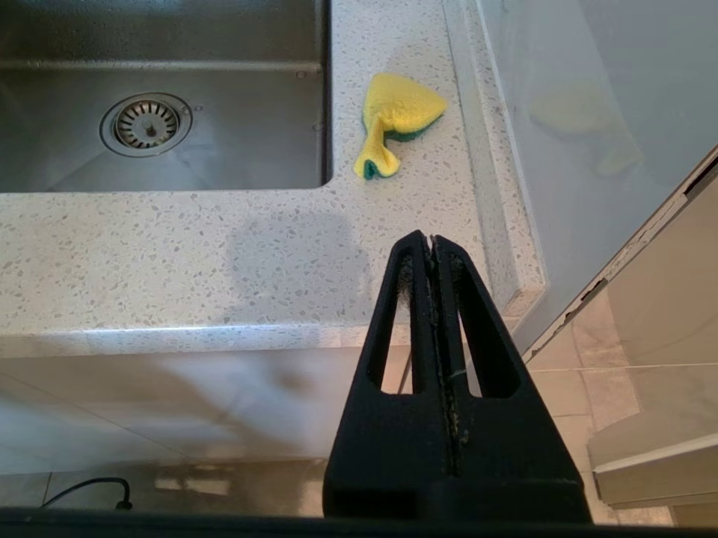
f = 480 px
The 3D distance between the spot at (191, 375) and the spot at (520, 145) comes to 0.278 m.
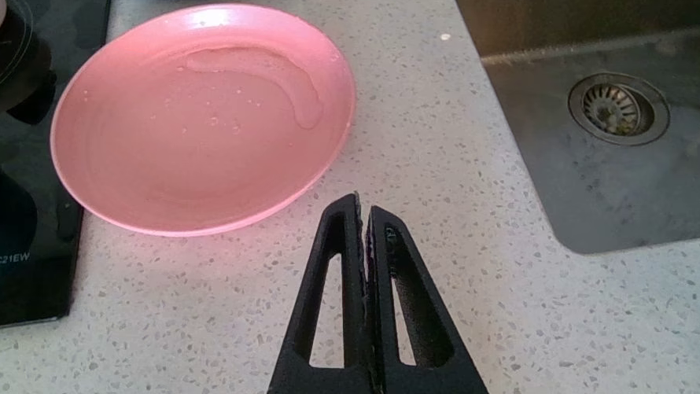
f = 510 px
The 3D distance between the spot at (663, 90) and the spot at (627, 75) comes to 0.045 m.
